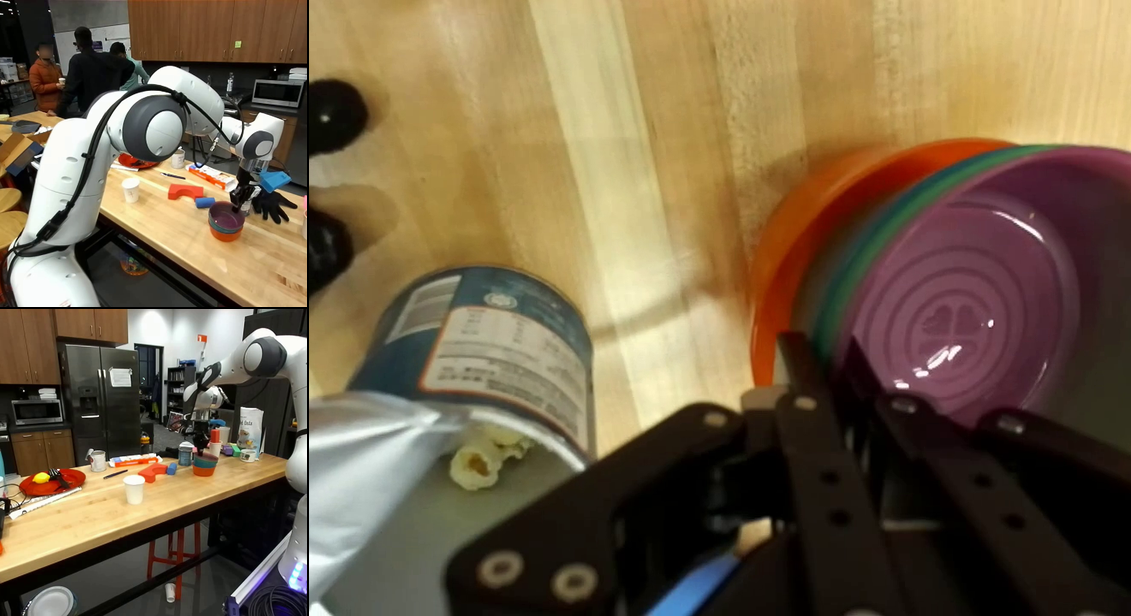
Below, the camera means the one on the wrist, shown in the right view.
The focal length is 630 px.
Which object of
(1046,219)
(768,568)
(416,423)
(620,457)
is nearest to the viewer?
(768,568)

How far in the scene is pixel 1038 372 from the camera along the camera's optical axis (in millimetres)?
212

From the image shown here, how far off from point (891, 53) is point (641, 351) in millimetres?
137

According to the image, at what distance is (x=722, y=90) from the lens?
0.20 m

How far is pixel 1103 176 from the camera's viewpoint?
0.529 feet

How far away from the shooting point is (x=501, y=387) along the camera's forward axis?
0.515ft

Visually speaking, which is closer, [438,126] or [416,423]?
[416,423]

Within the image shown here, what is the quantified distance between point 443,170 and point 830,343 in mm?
134

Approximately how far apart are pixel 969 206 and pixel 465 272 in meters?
0.16

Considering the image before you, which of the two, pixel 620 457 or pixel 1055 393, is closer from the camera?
pixel 620 457

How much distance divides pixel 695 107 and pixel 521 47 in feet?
0.18

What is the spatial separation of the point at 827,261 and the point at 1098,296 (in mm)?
90

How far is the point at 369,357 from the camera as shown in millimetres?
177

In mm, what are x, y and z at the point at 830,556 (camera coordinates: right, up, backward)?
(13, -31, -77)

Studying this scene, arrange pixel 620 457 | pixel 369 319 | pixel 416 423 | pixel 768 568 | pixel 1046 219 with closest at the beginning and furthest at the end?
pixel 768 568 < pixel 620 457 < pixel 416 423 < pixel 1046 219 < pixel 369 319

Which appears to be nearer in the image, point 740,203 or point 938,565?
point 938,565

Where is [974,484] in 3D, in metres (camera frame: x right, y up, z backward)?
(0.038, -0.027, -0.095)

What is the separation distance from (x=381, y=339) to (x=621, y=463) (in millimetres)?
117

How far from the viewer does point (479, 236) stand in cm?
20.9

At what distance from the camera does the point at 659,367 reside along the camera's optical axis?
0.804 ft

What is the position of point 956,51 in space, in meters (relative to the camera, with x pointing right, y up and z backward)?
(0.080, 0.087, -0.214)

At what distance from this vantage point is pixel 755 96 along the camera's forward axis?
8.13 inches

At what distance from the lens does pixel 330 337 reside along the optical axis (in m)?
0.21
